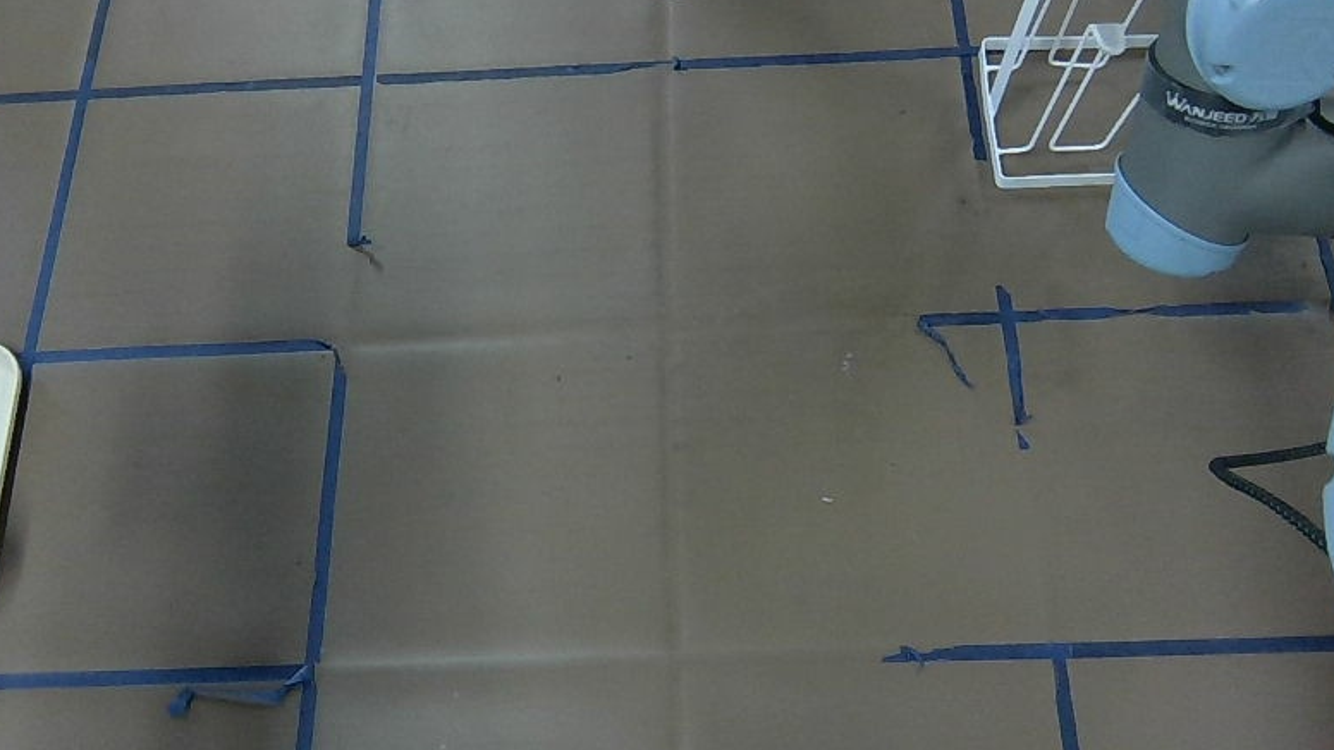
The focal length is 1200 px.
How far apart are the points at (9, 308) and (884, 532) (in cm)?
67.9
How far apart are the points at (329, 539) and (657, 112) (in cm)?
41.4
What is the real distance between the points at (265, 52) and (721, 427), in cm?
50.6
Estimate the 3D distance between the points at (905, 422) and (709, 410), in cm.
13.8
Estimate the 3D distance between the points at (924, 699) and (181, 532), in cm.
51.7
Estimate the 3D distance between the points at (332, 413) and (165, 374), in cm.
13.6
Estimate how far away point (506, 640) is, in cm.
79.8
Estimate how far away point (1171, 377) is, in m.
0.85
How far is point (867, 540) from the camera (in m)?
0.81
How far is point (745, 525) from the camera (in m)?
0.82
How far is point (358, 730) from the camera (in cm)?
77.8
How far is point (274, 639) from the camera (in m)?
0.81
